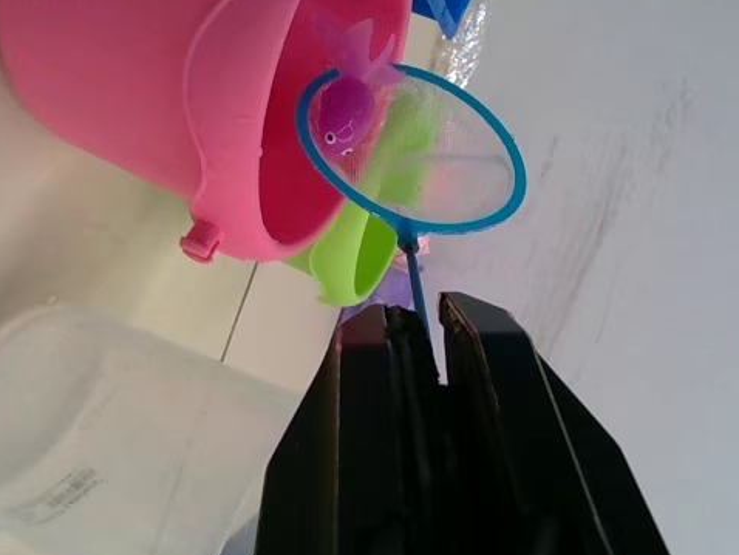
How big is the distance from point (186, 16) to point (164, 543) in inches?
5.60

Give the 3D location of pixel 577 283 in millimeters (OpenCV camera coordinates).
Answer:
(222, 7, 644)

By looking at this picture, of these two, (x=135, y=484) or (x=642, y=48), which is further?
(x=642, y=48)

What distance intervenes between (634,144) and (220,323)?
1.568 feet

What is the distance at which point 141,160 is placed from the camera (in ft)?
0.544

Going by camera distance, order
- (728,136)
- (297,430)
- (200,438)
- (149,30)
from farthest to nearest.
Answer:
(728,136) → (200,438) → (149,30) → (297,430)

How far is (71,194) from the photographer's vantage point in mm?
193

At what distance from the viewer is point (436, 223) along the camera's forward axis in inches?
6.32

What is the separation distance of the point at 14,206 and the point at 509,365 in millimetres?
161

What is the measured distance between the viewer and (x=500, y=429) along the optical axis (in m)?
0.062

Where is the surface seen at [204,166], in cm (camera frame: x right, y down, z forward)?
(-4.2, -2.8, 15.4)

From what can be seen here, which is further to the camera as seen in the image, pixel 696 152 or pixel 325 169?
pixel 696 152

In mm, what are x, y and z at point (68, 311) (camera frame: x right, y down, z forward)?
(-105, 12, 212)

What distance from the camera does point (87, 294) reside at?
219 millimetres

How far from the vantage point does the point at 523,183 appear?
180 millimetres

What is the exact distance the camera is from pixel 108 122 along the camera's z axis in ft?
0.518

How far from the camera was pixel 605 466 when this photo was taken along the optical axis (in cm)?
6.2

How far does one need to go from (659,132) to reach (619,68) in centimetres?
7.8

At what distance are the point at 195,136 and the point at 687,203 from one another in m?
0.588

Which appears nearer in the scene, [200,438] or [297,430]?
[297,430]

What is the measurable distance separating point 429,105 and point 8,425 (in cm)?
16.5

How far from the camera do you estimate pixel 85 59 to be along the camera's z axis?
0.146m

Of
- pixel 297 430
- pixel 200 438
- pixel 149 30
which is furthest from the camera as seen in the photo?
pixel 200 438
